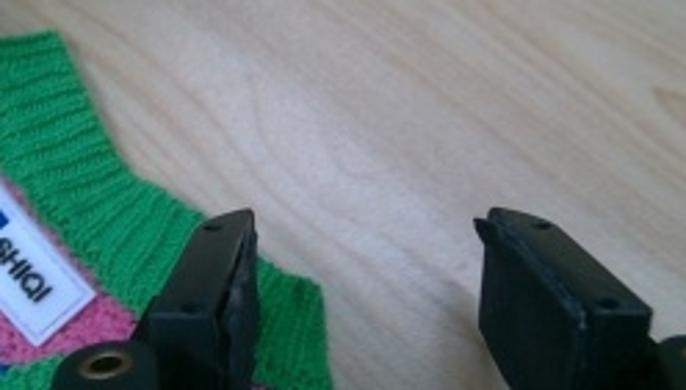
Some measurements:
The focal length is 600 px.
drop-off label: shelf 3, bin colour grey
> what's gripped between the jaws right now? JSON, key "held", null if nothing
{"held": null}
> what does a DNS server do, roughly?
Turns domain names into IP addresses
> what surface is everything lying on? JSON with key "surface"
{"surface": "light wood-grain surface"}
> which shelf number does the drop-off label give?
The drop-off label says shelf 3.
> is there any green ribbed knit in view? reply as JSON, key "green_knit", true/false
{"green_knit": true}
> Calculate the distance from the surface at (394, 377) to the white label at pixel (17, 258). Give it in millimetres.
76 mm
